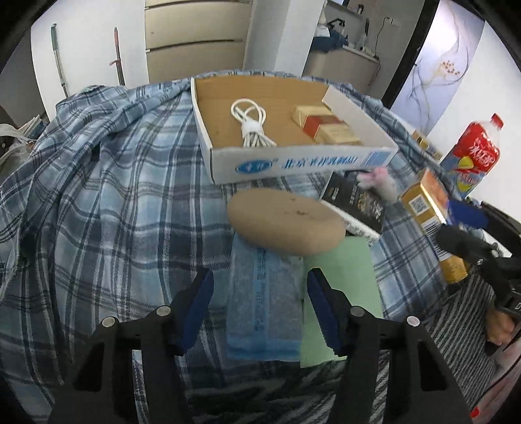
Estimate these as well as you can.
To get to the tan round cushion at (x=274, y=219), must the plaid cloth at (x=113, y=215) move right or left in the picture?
right
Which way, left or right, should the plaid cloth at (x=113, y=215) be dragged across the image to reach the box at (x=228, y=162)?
right
